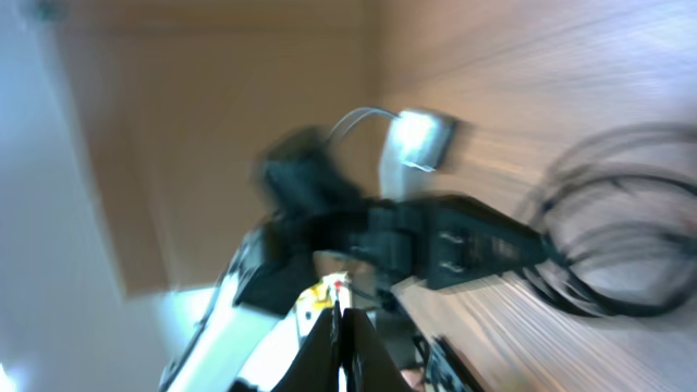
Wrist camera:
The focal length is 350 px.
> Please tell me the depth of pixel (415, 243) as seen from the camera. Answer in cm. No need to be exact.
About 25 cm
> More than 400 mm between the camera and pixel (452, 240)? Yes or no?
No
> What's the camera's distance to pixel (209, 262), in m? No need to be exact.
About 0.98 m
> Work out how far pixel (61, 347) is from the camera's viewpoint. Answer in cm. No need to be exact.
About 105 cm
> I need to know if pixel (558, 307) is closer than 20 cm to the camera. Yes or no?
No
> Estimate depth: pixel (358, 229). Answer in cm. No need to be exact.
About 29 cm
